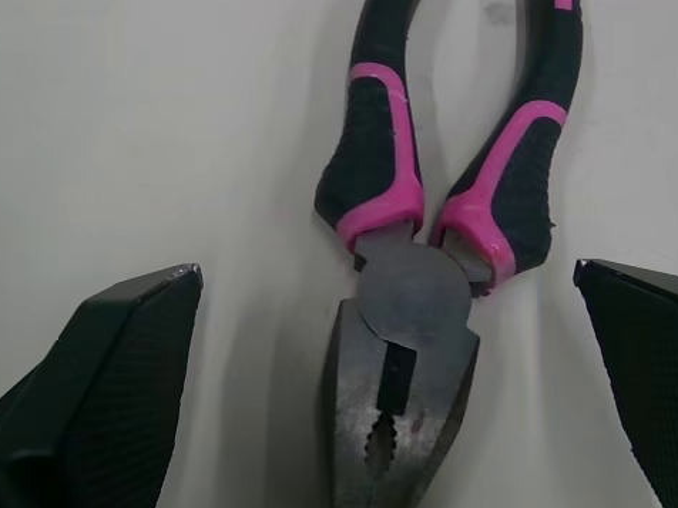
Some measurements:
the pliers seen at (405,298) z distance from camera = 4.0 inches
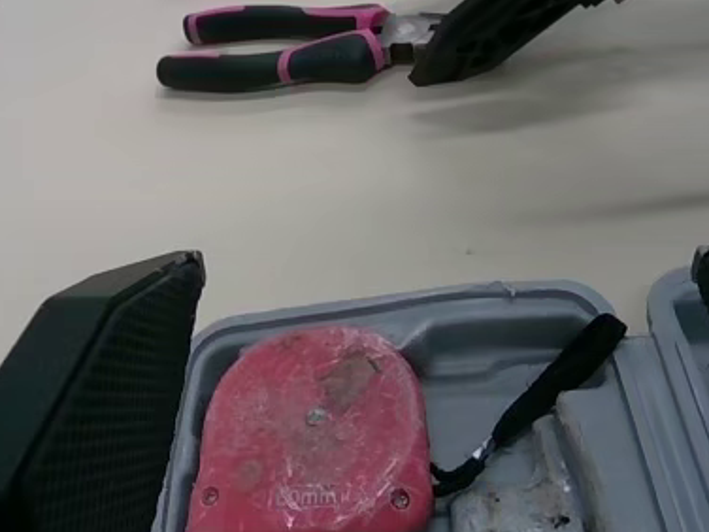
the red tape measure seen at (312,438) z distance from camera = 7.8 inches
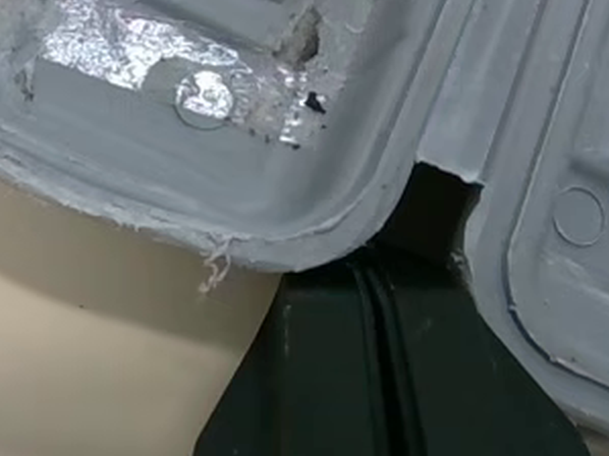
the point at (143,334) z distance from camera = 3.9 inches
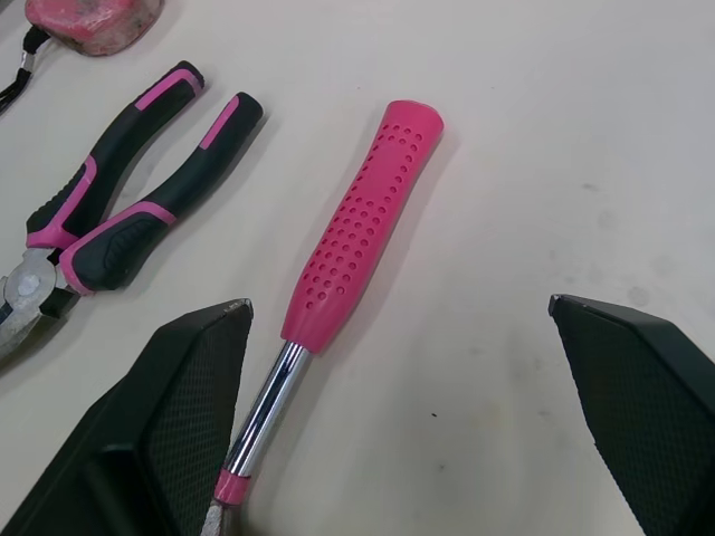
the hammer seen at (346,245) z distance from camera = 5.8 inches
